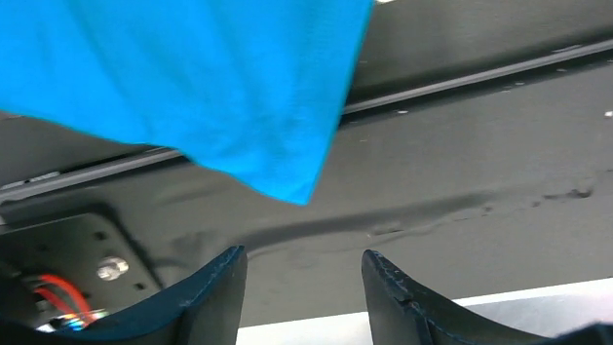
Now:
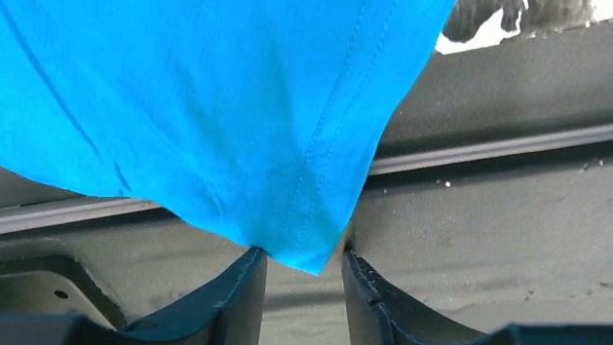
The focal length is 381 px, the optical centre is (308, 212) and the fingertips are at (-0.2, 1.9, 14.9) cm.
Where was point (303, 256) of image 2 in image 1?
[292, 187]
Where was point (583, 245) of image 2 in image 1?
[522, 160]
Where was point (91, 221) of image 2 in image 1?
[123, 174]
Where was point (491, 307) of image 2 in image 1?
[457, 226]
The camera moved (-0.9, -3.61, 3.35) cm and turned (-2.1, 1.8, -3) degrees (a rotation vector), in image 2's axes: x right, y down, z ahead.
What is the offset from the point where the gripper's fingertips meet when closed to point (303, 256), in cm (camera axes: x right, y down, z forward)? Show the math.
Same point in image 1: (292, 187)
Lens distortion: small
Corrected for the turn = (292, 187) rotated by (2.1, -1.8, 3) degrees = (282, 172)
Shift in y = 172 - 256 = -84 px
Pixels from centre = 172 - 212 = -40 px
Depth = (focal length * move down - pixels from centre * move ahead) / shift = (381 * (-3.61) - (-40) * 3.35) / (-84) = (-1375.41 - (-134)) / (-84) = -1241.41 / (-84) = 14.8 cm
Right of the camera = (x - centre x) * depth / focal length = (303 - 308) * 14.8 / 381 = -0.2 cm
Down from the camera = (y - centre y) * depth / focal length = (256 - 212) * 14.8 / 381 = 1.7 cm
From the fingertips = (right, down, depth) - fingertips = (-0.2, 1.7, 14.8) - (-0.2, 1.9, 14.9) = (0.0, -0.2, -0.1) cm
If I closed now, would that point be between the fingertips? yes
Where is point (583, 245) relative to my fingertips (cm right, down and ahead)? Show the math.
Same point in image 1: (522, 160)
Lens distortion: small
Corrected for the turn = (522, 160) rotated by (2.1, -1.8, 3) degrees = (510, 158)
Shift in y = 158 - 245 = -87 px
Pixels from centre = 158 - 212 = -54 px
Depth = (focal length * move down - pixels from centre * move ahead) / shift = (381 * (-3.61) - (-54) * 3.35) / (-87) = (-1375.41 - (-180.9)) / (-87) = -1194.51 / (-87) = 13.7 cm
Right of the camera = (x - centre x) * depth / focal length = (583 - 308) * 13.7 / 381 = 9.9 cm
Down from the camera = (y - centre y) * depth / focal length = (245 - 212) * 13.7 / 381 = 1.2 cm
From the fingertips = (right, down, depth) - fingertips = (9.9, 1.2, 13.7) - (-0.2, 1.9, 14.9) = (10.1, -0.7, -1.2) cm
If I closed now, would that point be between the fingertips? no
